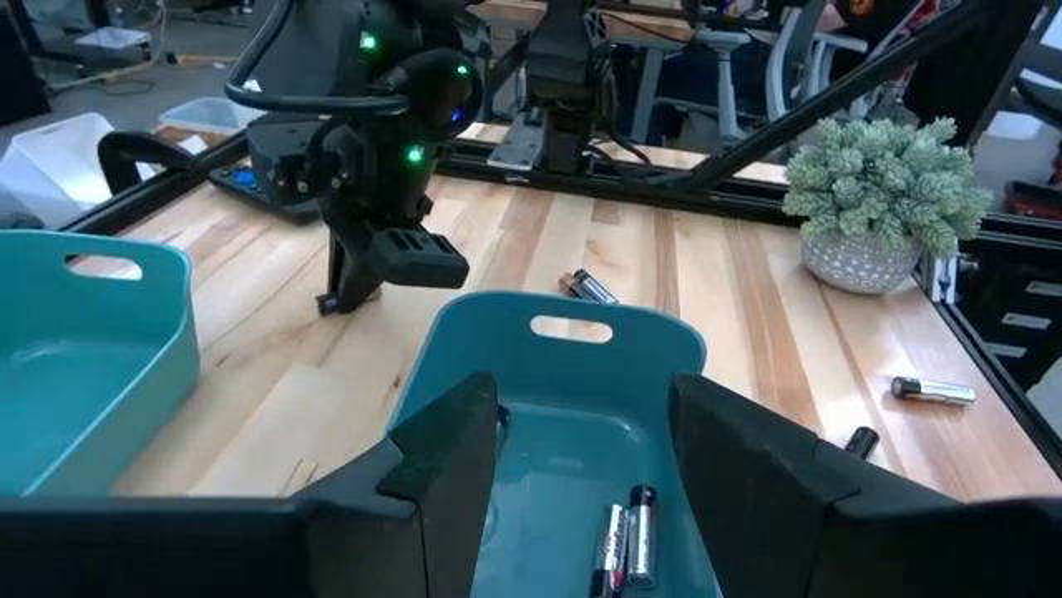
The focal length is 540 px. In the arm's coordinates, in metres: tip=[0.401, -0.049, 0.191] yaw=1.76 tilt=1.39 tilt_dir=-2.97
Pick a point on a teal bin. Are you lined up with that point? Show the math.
Teal bin: at (97, 333)
Going straight down, the gripper lands: below the picture
Gap right in the picture: about -0.285 m
Gap up in the picture: about 0.203 m
Picture right, in the arm's axes = (cos(yaw), sin(yaw)) = (cos(1.76), sin(1.76)) = (-0.188, 0.982)
Picture up, in the arm's axes = (-sin(yaw), cos(yaw)) = (-0.982, -0.188)
Move = gap right * picture right + gap up * picture up = -0.285 * (-0.188, 0.982) + 0.203 * (-0.982, -0.188) = (-0.146, -0.318) m
New position = tip + move = (0.401, -0.049) + (-0.146, -0.318) = (0.255, -0.367) m
Distance to move = sqrt((-0.146)^2 + (-0.318)^2) = 0.350 m
Lined up (within 0.02 m)? 0.350 >= 0.02, so no
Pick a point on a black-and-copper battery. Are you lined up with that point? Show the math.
Black-and-copper battery: at (913, 389)
Going straight down, the gripper lands: below the picture
Gap right in the picture: about 0.267 m
Gap up in the picture: about 0.208 m
Picture right, in the arm's axes = (cos(yaw), sin(yaw)) = (cos(1.76), sin(1.76)) = (-0.188, 0.982)
Picture up, in the arm's axes = (-sin(yaw), cos(yaw)) = (-0.982, -0.188)
Move = gap right * picture right + gap up * picture up = 0.267 * (-0.188, 0.982) + 0.208 * (-0.982, -0.188) = (-0.254, 0.223) m
New position = tip + move = (0.401, -0.049) + (-0.254, 0.223) = (0.147, 0.174) m
Distance to move = sqrt((-0.254)^2 + 0.223^2) = 0.338 m
Lined up (within 0.02 m)? 0.338 >= 0.02, so no
